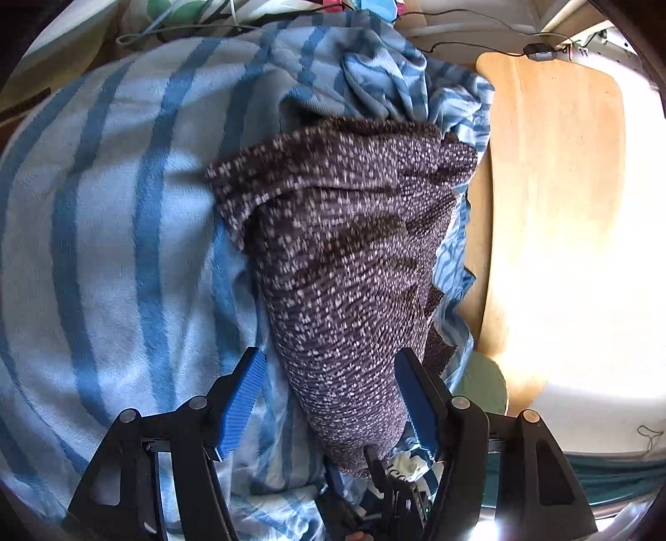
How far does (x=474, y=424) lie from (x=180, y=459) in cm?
8.4

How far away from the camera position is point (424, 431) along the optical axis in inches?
2.88

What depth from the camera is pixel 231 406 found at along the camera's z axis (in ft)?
0.240

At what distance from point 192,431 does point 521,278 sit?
2.471ft

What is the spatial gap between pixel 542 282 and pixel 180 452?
77.6cm

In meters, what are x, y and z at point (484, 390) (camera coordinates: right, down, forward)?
(0.516, 0.367, 0.696)

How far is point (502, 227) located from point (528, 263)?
0.424 ft

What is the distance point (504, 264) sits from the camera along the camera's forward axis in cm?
56.9

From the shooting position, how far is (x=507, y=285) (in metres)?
0.600

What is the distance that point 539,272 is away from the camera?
0.513 metres

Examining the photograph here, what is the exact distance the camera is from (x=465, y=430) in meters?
0.058

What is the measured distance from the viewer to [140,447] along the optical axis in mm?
50

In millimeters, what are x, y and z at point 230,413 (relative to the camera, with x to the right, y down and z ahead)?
(-33, 43, 72)

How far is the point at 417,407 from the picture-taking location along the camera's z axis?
8.3 cm
